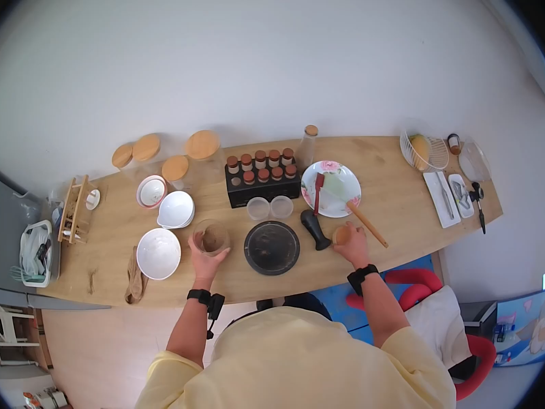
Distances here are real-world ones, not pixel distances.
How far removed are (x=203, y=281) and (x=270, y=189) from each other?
1.008 ft

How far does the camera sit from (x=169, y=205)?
0.57 metres

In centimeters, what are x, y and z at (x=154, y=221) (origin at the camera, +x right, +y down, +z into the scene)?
(-38.9, 5.5, 60.8)

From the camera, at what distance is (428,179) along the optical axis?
2.376 ft

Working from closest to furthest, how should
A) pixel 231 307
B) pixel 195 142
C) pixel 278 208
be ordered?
pixel 195 142 → pixel 278 208 → pixel 231 307

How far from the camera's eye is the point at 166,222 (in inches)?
21.89

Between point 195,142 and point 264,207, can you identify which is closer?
point 195,142

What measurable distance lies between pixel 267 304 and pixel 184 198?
1.00 metres

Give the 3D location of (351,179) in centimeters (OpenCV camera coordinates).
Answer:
(26.1, -8.1, 64.9)

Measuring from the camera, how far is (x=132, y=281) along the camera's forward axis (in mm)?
503

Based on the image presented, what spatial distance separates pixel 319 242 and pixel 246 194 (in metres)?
0.25

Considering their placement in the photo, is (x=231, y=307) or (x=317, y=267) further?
(x=231, y=307)

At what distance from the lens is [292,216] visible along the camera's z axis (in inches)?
24.19

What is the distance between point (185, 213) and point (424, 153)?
3.138ft

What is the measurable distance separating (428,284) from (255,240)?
823 millimetres

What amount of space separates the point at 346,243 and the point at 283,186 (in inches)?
9.49

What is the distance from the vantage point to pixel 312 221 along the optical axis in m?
0.59

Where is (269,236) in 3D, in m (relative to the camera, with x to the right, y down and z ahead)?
(-0.008, 0.084, 0.552)

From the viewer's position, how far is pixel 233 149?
75.3 centimetres

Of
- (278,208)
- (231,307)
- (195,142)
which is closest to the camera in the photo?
(195,142)

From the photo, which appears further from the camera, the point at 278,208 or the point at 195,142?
the point at 278,208

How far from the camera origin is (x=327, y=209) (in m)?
0.64

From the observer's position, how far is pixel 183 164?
1.784 feet
